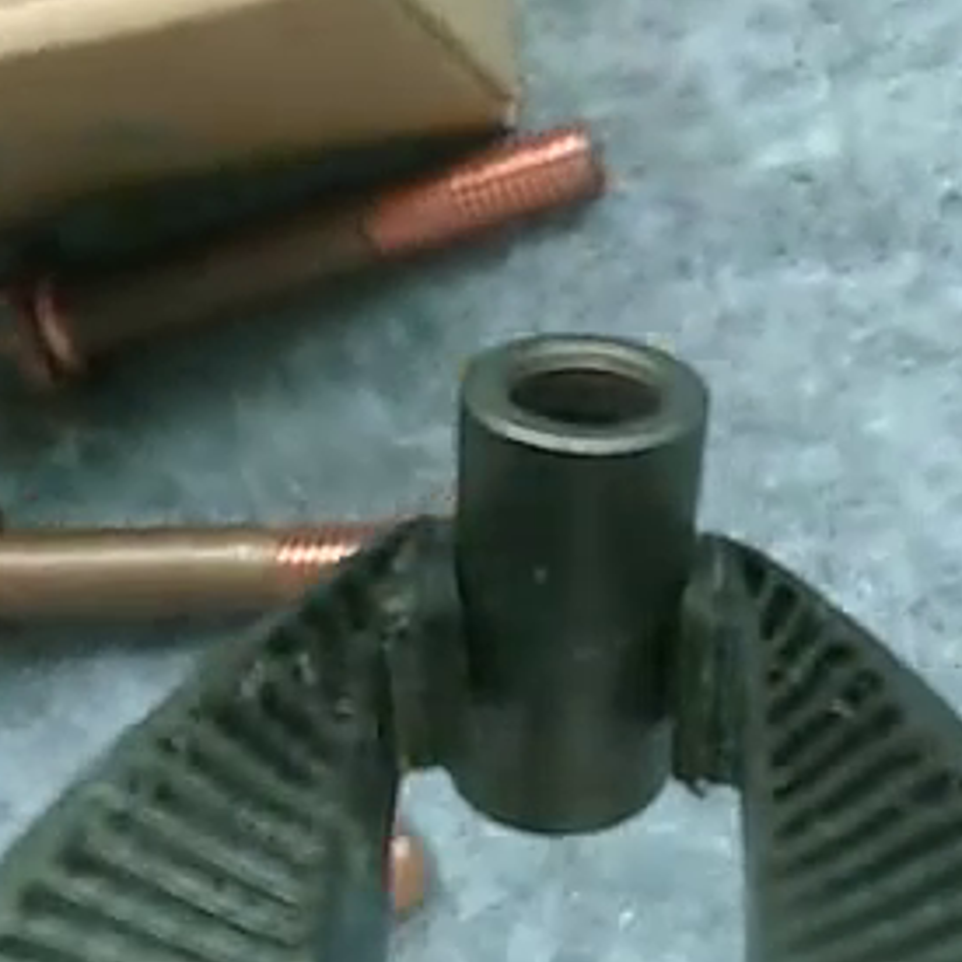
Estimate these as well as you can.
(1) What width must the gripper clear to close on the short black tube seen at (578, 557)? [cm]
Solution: 1.7 cm
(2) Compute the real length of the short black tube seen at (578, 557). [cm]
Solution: 3.8 cm
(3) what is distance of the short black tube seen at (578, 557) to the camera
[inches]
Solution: 4.4 in
